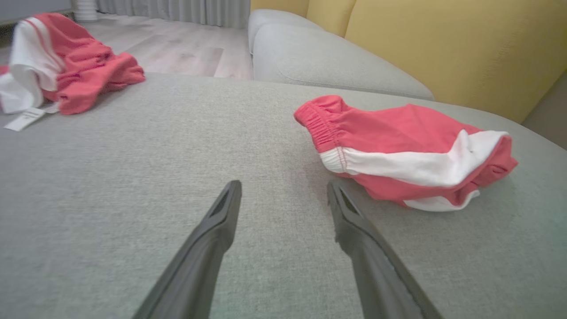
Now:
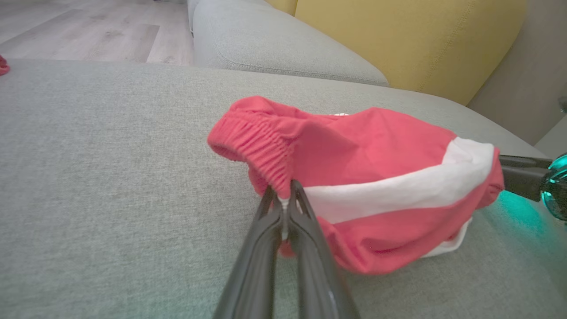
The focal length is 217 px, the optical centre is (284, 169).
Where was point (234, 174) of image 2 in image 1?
[299, 148]
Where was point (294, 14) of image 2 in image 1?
[344, 36]
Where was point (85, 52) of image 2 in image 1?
[166, 70]
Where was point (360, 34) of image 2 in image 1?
[408, 53]
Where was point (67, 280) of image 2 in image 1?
[210, 187]
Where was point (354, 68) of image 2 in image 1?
[399, 84]
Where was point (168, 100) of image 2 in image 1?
[252, 102]
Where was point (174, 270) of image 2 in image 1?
[266, 191]
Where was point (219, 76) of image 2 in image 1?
[284, 87]
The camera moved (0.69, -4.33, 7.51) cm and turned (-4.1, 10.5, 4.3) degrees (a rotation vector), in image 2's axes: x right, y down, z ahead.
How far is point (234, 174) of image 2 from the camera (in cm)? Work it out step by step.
Same point in image 1: (299, 148)
Lens distortion: small
With the camera's turn undone = (299, 148) rotated by (4.1, -10.5, -4.3) degrees = (257, 132)
Shift in y = 132 - 174 = -42 px
Pixels from centre = 132 - 169 = -37 px
Depth = (focal length * move down - pixels from centre * move ahead) / shift = (217 * (-4.33) - (-37) * 7.51) / (-42) = (-939.61 - (-277.87)) / (-42) = -661.74 / (-42) = 15.8 cm
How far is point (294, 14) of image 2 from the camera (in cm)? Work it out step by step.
Same point in image 1: (344, 36)
Lens distortion: small
With the camera's turn undone = (344, 36) rotated by (4.1, -10.5, -4.3) degrees = (294, 15)
Shift in y = 15 - 14 = 1 px, too small to triangulate
Depth by eye ~ 142.9 cm
